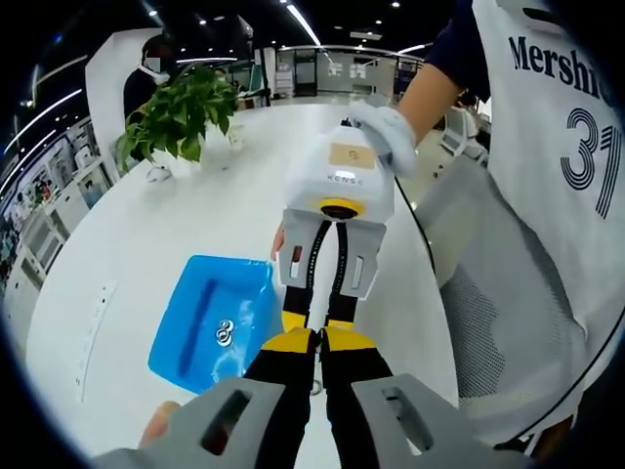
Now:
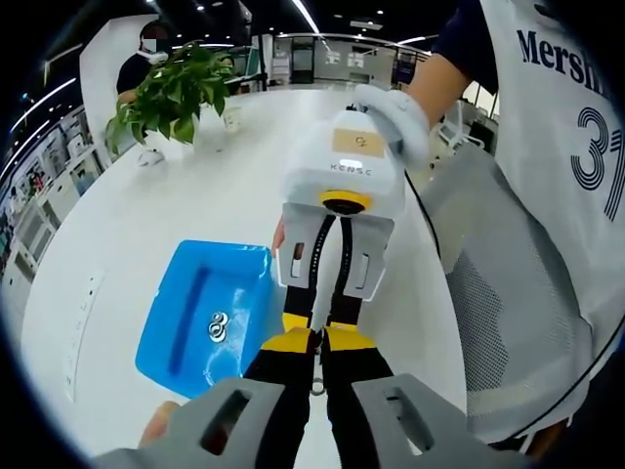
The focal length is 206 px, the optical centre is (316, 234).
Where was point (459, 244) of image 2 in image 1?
[455, 256]
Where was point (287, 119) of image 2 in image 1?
[290, 136]
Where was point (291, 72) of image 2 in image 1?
[294, 85]
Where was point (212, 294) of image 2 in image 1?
[219, 304]
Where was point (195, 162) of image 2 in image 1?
[202, 180]
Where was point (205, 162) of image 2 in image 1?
[212, 180]
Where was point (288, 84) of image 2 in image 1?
[292, 97]
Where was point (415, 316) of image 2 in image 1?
[408, 323]
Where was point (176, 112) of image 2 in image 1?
[182, 132]
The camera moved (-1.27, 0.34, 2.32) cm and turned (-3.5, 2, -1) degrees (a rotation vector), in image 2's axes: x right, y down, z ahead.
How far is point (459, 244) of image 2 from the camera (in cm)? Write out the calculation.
Match in image 1: (455, 256)
Lens distortion: too large to triangulate
Estimated depth ≈ 28.7 cm
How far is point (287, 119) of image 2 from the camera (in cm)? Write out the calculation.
Match in image 1: (290, 136)
Lens distortion: too large to triangulate
Estimated depth ≈ 69.7 cm
